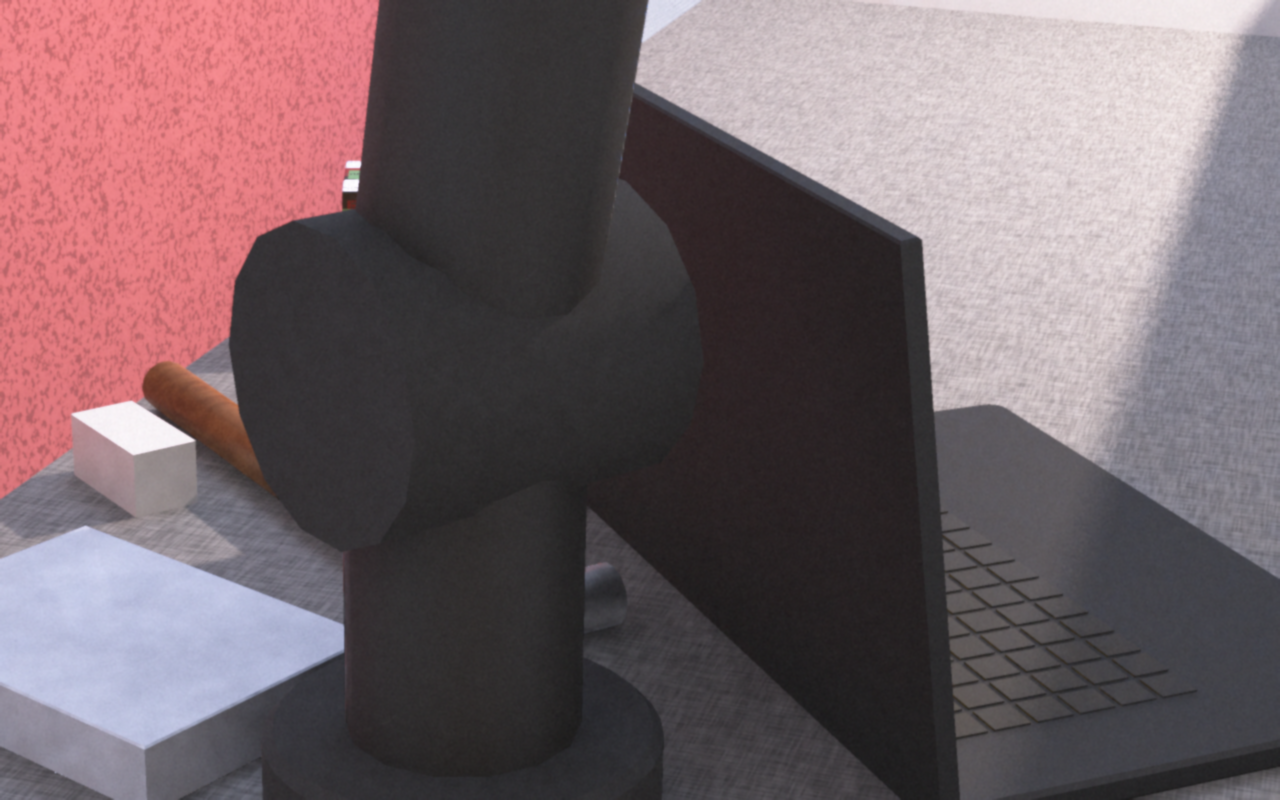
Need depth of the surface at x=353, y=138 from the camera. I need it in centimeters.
approximately 241.2 cm
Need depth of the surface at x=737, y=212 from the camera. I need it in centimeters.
approximately 91.4 cm
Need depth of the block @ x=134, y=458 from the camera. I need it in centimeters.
approximately 113.2 cm
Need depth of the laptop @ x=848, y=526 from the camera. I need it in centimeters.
approximately 89.5 cm
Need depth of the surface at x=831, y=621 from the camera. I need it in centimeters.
approximately 93.3 cm
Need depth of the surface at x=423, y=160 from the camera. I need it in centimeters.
approximately 77.0 cm
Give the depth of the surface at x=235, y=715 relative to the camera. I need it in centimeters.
approximately 91.7 cm
